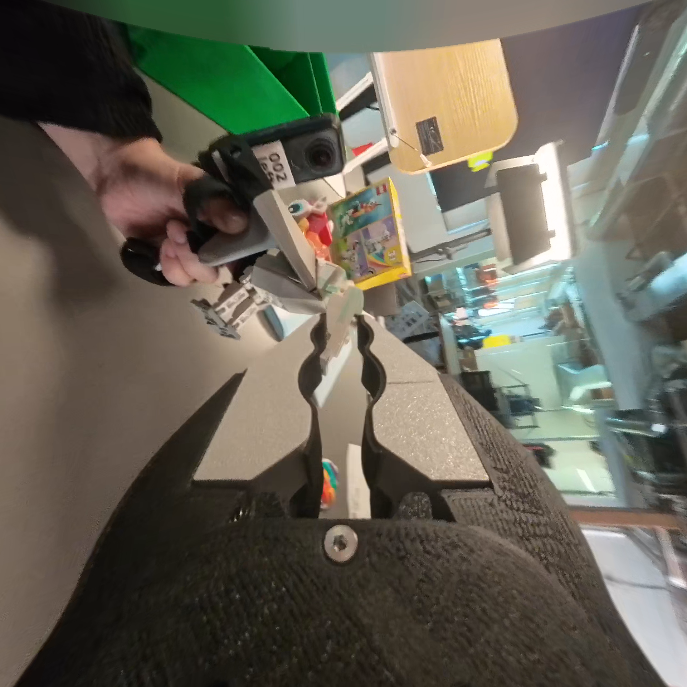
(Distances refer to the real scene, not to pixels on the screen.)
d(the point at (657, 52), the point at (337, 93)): 77.9 inches
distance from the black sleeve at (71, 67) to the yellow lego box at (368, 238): 17.4 inches
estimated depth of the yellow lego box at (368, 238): 21.9 inches
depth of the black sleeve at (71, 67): 6.7 inches
